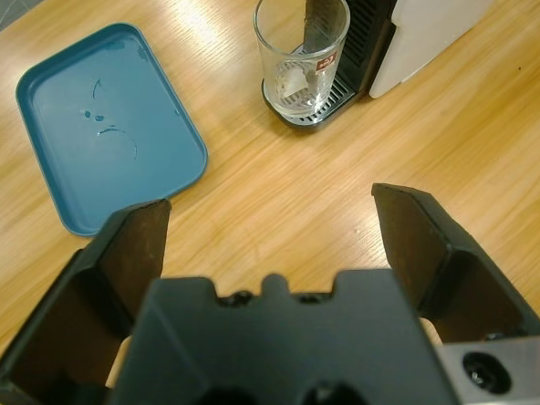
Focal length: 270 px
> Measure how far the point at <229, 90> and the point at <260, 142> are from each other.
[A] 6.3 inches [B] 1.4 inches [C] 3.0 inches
C
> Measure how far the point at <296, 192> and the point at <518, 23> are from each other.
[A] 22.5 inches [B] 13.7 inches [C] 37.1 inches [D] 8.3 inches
B
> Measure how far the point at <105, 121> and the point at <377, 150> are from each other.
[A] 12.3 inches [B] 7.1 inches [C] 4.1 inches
A
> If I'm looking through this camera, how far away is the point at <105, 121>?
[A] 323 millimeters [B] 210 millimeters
A
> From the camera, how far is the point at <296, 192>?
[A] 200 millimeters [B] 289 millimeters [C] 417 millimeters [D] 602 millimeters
B
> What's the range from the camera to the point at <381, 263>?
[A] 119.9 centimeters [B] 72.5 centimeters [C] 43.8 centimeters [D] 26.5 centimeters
D
